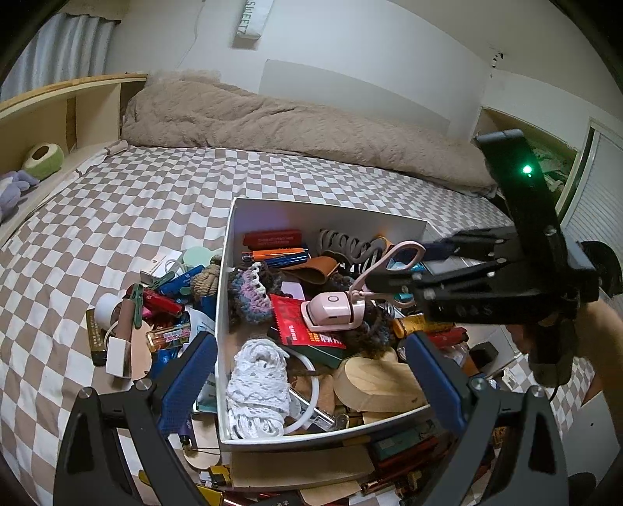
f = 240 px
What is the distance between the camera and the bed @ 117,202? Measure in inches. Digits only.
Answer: 15.1
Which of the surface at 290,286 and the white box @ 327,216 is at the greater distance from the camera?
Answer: white box @ 327,216
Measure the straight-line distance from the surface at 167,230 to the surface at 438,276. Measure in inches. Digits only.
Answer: 16.4
